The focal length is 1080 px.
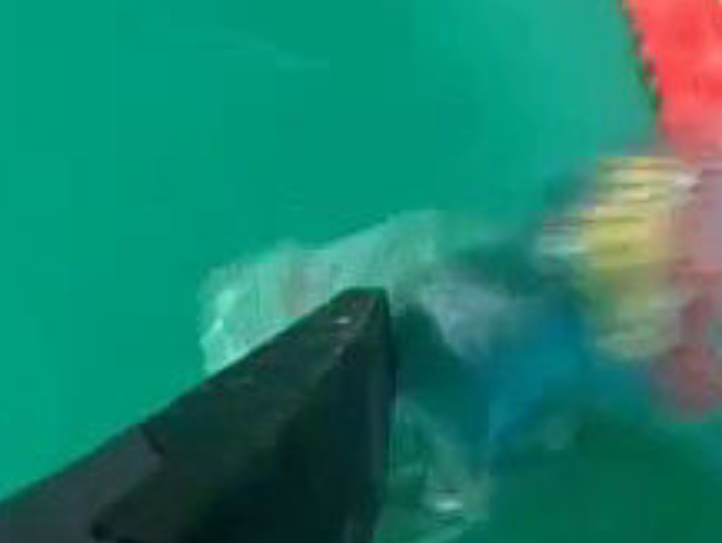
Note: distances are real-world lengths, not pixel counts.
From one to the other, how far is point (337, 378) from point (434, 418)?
3.3 cm

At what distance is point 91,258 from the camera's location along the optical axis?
13.1 cm

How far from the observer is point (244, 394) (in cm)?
8.3

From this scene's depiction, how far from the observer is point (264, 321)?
12.5 centimetres

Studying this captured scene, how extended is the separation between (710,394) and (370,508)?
0.037 m

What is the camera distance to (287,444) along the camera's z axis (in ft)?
0.250

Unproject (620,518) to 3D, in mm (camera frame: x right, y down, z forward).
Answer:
(27, 25, 112)

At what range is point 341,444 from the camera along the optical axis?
8.8cm

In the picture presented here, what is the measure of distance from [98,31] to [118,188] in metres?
0.021

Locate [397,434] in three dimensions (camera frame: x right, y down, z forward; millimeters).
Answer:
(4, 17, 117)

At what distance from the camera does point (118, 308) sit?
129mm

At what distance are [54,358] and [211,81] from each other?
36 mm

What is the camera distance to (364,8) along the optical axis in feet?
0.430

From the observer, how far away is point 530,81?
12.4cm

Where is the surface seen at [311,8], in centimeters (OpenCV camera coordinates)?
(-0.6, -3.2, 13.3)

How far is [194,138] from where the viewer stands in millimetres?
132

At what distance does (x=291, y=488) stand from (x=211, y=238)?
2.19 inches
